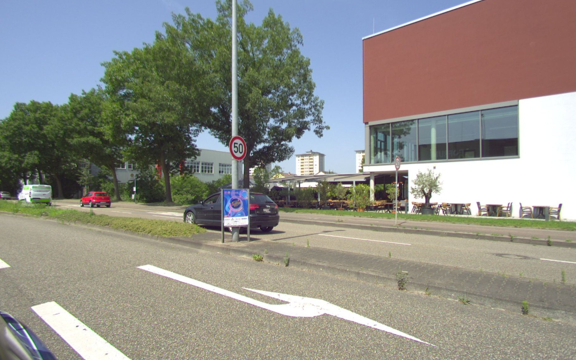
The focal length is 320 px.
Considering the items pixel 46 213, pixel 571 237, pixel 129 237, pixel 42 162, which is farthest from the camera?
pixel 42 162

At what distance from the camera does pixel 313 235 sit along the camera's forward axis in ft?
36.0

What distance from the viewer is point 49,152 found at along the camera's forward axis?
5290 cm

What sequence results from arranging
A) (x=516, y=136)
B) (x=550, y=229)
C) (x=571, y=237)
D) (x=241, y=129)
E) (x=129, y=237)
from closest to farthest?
(x=129, y=237), (x=571, y=237), (x=550, y=229), (x=516, y=136), (x=241, y=129)

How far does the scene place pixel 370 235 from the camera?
11.6 meters

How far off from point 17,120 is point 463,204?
60895 mm

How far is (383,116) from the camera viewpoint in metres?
25.7

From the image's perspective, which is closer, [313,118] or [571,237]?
[571,237]

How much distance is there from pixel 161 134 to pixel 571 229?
2662cm

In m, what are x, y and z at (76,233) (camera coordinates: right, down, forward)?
(-7.03, 1.73, 10.25)

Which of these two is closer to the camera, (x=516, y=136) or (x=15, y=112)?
(x=516, y=136)

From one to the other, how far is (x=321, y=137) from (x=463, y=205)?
1076 cm

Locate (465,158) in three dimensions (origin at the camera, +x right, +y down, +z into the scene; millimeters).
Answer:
(12210, -1422, 22009)

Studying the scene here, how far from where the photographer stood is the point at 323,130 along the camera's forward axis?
76.6 feet

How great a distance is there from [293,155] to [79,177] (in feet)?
159

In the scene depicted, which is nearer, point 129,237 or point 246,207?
point 246,207

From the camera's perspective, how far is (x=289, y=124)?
20.4 m

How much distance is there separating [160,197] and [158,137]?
18.8m

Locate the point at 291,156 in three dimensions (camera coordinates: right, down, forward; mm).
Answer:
(304, -1870, 26010)

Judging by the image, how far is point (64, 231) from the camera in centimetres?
1090

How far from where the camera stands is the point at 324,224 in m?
15.5

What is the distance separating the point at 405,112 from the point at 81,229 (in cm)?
2234

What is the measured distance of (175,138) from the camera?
96.1ft
